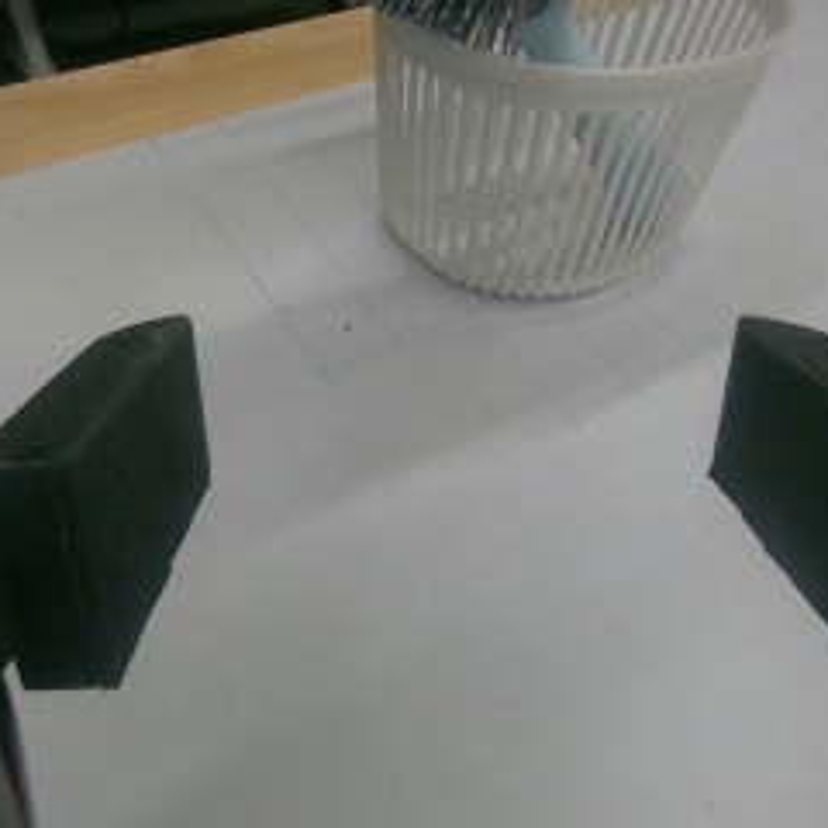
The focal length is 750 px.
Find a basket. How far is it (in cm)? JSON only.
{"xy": [574, 139], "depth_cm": 21.9}
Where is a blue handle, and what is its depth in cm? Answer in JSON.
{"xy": [619, 146], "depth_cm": 22.4}
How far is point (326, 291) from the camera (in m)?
0.273
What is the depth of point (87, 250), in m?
0.275
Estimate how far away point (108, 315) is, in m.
0.256
